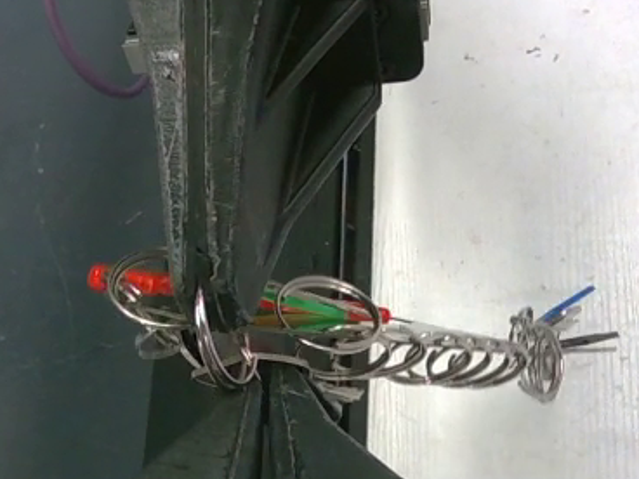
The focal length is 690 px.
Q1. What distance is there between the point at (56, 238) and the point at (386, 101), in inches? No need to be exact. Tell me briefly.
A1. Best guess: 11 inches.

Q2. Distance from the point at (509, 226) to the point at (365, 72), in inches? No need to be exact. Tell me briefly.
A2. Estimated: 12 inches.

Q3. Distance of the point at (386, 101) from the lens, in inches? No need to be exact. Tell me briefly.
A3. The point at (386, 101) sits about 20 inches away.

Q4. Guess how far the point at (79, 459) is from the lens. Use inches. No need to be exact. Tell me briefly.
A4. 19 inches from the camera.

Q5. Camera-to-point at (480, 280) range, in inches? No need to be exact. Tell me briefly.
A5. That's 17 inches.

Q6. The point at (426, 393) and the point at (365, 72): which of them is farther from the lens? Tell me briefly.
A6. The point at (426, 393), I'd say.

